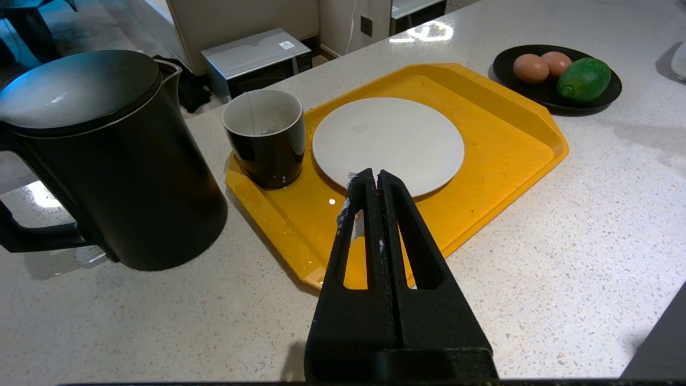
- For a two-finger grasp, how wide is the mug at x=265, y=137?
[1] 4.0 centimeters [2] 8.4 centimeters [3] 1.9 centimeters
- [2]
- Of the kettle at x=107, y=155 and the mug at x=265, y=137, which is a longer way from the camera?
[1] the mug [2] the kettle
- [1]
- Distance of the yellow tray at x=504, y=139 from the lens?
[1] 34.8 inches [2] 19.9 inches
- [2]
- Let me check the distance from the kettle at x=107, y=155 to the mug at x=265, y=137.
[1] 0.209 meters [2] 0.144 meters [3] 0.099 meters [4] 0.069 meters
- [2]
